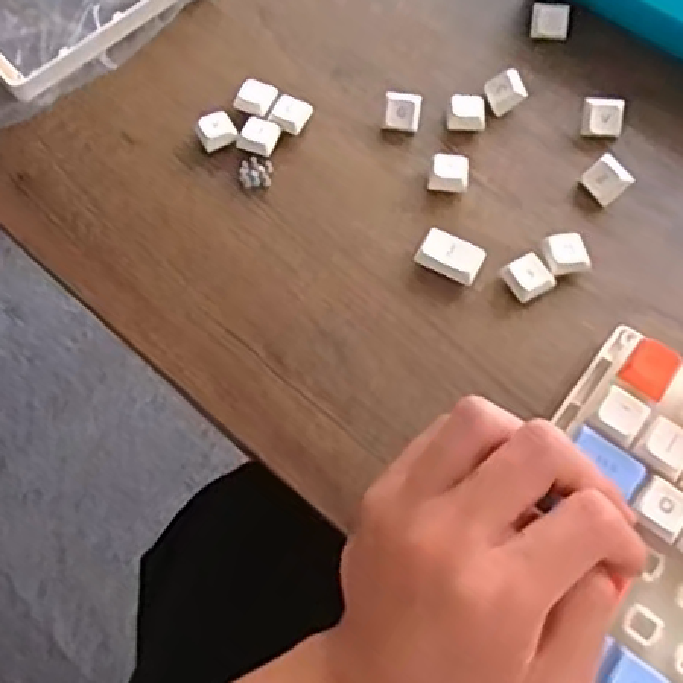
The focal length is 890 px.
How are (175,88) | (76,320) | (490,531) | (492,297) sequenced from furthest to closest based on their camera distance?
(76,320) → (175,88) → (492,297) → (490,531)

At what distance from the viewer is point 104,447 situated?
1.113 metres

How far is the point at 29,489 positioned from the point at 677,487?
37.14 inches

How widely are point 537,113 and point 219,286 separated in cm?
18.1

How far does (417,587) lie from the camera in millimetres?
306

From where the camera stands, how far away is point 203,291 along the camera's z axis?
0.419m

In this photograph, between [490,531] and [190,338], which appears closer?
[490,531]

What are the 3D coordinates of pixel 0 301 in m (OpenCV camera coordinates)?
(-0.479, -0.053, 1.217)

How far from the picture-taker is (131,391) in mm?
1191

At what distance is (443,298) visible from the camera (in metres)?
0.410

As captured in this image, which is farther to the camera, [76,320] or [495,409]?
[76,320]

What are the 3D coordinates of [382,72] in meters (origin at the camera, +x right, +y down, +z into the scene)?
(0.022, -0.140, 0.457)

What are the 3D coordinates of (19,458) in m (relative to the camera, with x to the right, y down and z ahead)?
(-0.416, 0.152, 1.144)

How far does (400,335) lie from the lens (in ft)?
1.327

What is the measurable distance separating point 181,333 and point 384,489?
0.130m

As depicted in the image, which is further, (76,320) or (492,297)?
(76,320)

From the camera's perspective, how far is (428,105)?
1.465ft

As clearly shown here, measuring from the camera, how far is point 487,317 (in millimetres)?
406

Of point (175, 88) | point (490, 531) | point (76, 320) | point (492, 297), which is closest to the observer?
point (490, 531)

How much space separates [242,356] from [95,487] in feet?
2.482

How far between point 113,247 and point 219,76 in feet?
0.352

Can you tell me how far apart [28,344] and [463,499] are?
1.005m

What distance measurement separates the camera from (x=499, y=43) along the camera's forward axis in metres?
0.468
